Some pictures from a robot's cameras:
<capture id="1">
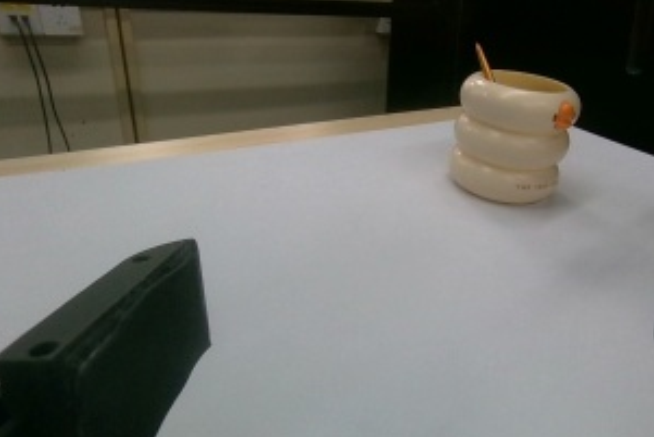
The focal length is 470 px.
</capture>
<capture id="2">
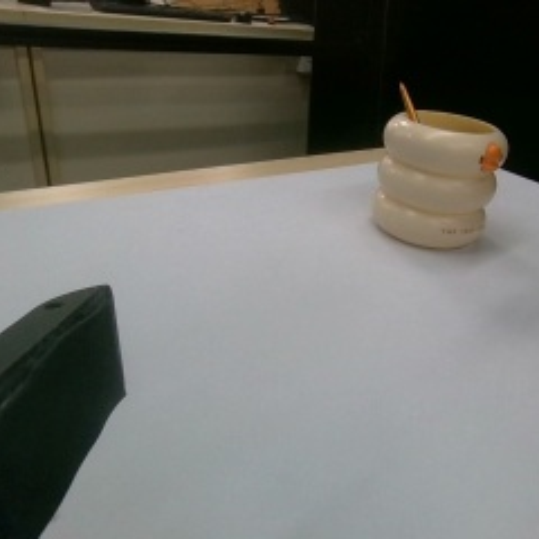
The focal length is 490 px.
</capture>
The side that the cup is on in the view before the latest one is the right.
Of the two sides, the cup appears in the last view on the right.
